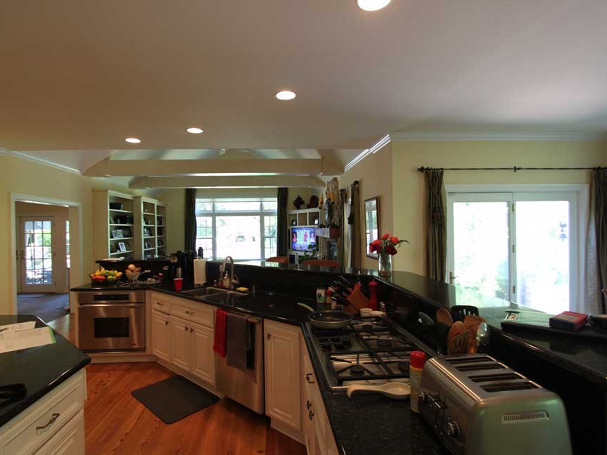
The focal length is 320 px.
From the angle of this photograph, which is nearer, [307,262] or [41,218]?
[307,262]

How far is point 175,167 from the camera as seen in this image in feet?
17.5

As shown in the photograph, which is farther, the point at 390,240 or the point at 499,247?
the point at 499,247

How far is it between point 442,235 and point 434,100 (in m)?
1.46

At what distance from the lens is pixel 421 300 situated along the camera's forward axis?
167cm

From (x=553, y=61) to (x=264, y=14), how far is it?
184cm

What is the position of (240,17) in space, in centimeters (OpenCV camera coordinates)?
(-30, -99, 148)

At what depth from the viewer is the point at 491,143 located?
356cm

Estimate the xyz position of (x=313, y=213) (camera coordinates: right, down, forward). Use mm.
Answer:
(229, -346, 7860)

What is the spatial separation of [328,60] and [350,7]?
1.51 feet

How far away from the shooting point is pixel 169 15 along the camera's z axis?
145 centimetres

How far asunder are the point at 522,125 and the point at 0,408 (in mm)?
4312

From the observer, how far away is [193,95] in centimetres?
234

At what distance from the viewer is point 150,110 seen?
2.62 metres

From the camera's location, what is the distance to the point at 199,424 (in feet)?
7.94

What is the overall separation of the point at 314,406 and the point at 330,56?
1891mm

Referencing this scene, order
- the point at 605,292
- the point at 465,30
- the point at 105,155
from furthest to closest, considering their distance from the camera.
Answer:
the point at 105,155
the point at 605,292
the point at 465,30

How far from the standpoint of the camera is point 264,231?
29.8ft

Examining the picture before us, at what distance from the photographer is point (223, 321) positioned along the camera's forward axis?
8.35 feet

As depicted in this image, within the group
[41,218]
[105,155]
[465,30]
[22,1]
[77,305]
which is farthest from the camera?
[41,218]

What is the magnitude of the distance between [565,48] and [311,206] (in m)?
6.37

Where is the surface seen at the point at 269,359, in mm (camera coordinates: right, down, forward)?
(-249, 956, 2291)

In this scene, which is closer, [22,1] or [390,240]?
[22,1]
